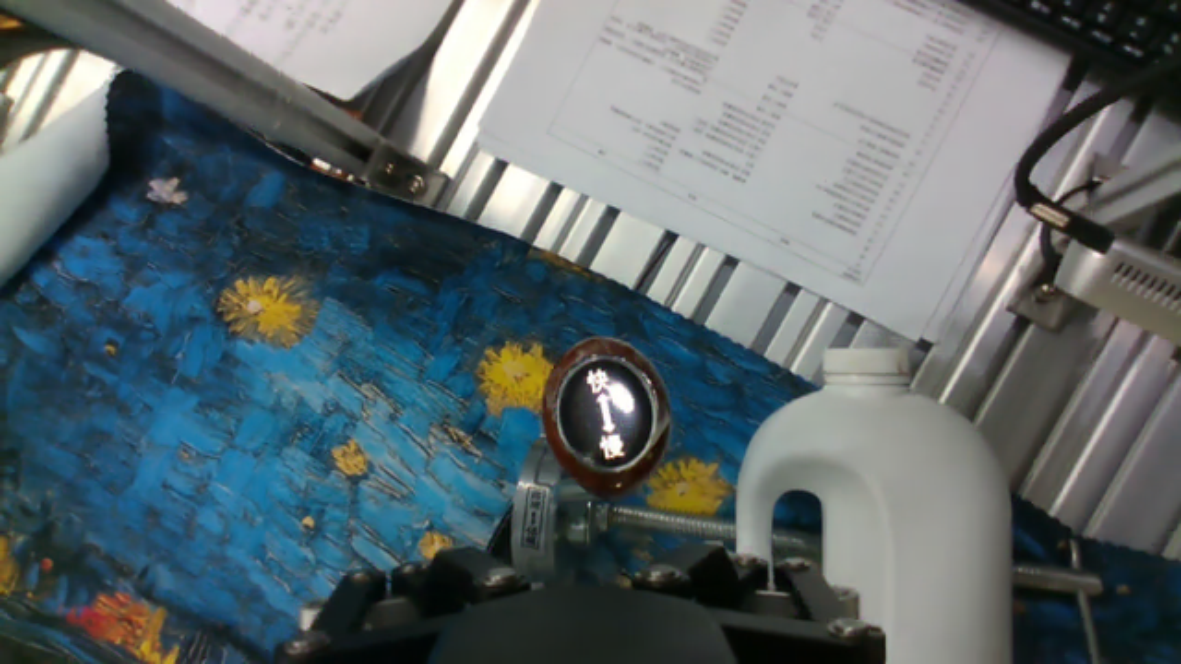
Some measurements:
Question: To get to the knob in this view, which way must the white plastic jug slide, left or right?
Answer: Left

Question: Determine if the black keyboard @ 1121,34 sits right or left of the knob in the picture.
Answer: Right

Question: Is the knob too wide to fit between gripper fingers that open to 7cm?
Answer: No

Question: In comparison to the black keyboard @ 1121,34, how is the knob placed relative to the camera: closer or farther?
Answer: Closer

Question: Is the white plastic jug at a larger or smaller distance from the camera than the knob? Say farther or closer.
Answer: Farther

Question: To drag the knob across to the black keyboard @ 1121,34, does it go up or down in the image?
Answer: Up

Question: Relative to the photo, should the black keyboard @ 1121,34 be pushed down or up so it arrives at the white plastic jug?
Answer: Down

